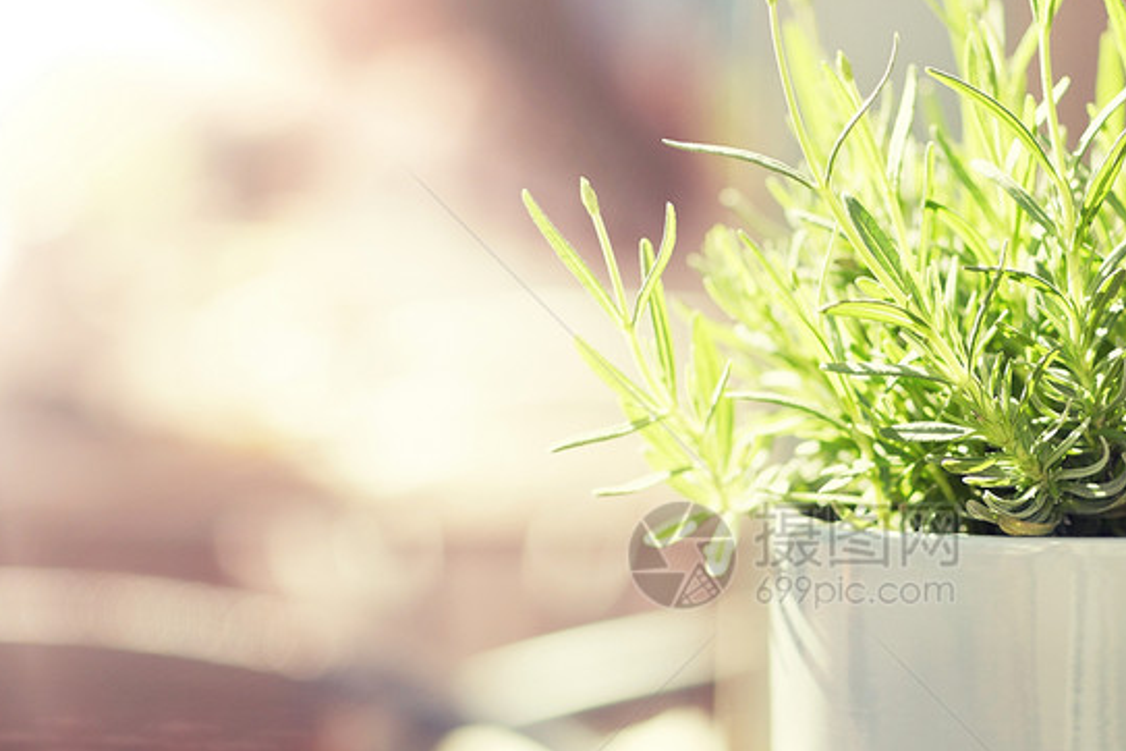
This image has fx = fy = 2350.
**Before I go further, how long is the plant leaf at [745, 158]? Tell me briefly.**
Looks like 36mm.

**Camera-to-plant leaf at [745, 158] range? Tell me briefly.**
544mm from the camera.

